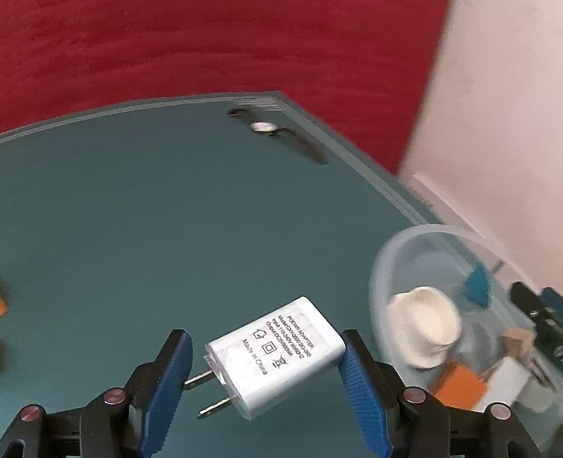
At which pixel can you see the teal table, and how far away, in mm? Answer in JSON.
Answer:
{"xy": [166, 213], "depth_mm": 264}

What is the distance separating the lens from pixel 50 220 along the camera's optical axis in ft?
0.752

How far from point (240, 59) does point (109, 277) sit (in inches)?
18.64

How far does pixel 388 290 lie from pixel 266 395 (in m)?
0.140

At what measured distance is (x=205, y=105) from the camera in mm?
474

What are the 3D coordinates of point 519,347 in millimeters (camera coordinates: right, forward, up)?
(219, 204, -101)

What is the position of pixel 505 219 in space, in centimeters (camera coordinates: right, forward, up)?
(60.5, 67.7, 3.8)

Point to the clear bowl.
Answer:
(381,273)

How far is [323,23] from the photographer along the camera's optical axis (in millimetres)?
528

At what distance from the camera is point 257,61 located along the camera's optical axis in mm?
531

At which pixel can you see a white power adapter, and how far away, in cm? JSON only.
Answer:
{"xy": [276, 371], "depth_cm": 9.4}

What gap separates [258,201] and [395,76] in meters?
0.639

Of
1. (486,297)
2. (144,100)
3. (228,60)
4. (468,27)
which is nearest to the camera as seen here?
(486,297)

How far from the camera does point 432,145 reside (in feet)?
2.810

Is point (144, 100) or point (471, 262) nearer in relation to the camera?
point (471, 262)

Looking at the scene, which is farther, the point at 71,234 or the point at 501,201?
the point at 501,201

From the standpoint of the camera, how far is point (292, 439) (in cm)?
14.4

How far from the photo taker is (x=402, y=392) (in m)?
0.074

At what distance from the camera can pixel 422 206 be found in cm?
36.1

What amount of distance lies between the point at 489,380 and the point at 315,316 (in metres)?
0.159
